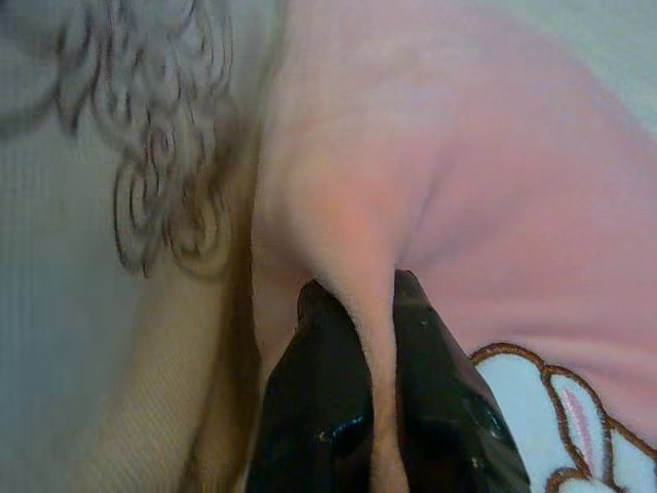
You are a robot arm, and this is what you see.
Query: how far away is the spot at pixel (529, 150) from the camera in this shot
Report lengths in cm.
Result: 13.0 cm
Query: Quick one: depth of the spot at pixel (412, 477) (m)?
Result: 0.062 m
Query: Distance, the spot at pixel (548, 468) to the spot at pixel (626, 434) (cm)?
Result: 2.9 cm
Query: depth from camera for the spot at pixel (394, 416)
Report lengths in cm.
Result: 6.4 cm
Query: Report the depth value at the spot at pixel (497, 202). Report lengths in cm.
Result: 11.7 cm
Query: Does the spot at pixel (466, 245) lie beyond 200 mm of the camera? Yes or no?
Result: no
